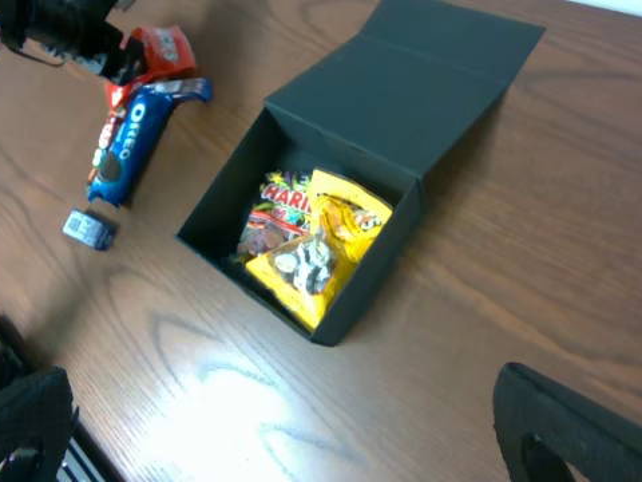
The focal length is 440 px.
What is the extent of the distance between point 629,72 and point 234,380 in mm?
524

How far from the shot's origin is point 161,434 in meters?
0.49

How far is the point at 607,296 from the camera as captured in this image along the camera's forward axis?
41.4cm

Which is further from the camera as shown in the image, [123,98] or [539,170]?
[123,98]

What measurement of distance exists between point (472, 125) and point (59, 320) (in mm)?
588

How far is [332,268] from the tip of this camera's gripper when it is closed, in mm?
331

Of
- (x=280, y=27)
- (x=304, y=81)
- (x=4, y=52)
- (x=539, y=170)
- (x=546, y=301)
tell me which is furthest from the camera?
(x=4, y=52)

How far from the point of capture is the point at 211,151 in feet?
1.93

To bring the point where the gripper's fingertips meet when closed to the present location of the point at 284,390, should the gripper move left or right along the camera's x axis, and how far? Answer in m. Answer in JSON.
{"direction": "left", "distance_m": 0.031}

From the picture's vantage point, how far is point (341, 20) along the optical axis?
0.59m

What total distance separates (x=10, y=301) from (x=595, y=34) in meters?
0.84

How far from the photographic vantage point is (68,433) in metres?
0.09

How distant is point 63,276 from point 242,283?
0.32 meters

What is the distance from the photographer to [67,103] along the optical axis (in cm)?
71.2

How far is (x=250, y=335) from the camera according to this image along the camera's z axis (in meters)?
0.50

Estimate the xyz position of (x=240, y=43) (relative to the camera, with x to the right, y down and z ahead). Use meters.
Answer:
(-0.121, -0.293, 0.631)

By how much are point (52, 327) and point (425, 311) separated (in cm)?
50.9

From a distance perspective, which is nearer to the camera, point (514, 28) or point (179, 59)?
point (514, 28)

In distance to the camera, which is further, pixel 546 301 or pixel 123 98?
pixel 123 98

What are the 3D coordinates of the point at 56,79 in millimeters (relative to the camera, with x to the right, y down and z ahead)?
(-482, -295, 740)

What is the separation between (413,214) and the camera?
0.45 metres

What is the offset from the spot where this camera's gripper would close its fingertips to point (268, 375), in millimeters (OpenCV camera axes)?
(-49, 115, 384)

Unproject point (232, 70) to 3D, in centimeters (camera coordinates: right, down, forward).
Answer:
(-13.0, -24.9, 62.0)

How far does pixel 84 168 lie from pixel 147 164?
12.6 centimetres

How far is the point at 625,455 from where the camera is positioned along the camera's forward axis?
6.6cm

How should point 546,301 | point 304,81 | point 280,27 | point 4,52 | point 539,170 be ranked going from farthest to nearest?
point 4,52 > point 280,27 > point 304,81 > point 539,170 > point 546,301

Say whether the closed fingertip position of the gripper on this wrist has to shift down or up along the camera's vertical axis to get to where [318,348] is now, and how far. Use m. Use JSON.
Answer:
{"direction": "down", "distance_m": 0.082}
